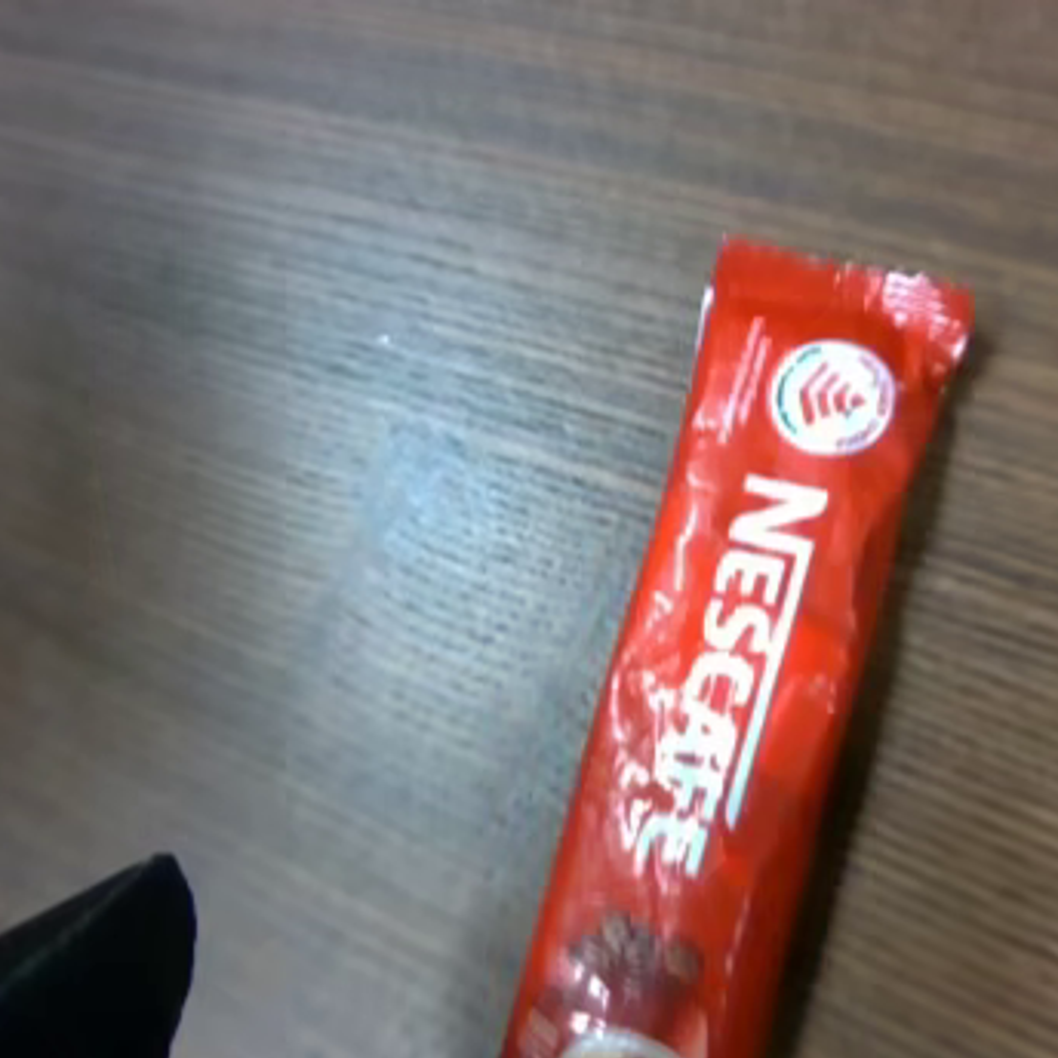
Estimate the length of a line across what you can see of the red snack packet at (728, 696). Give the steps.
True size ≈ 2.9 cm
Opposite edges: (613, 665), (842, 728)
Size in the image = √((842 - 613)² + (728 - 665)²) = 238 px
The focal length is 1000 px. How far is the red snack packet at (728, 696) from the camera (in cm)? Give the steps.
Distance from the camera = focal length · true size / size in the image = 1000 · 2.9 / 238 = 12.2 cm
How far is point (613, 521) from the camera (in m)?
0.141
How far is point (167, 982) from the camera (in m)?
0.091
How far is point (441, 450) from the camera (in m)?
0.149
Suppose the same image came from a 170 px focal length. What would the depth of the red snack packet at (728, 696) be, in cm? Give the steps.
Distance from the camera = focal length · true size / size in the image = 170 · 2.9 / 238 = 2.1 cm
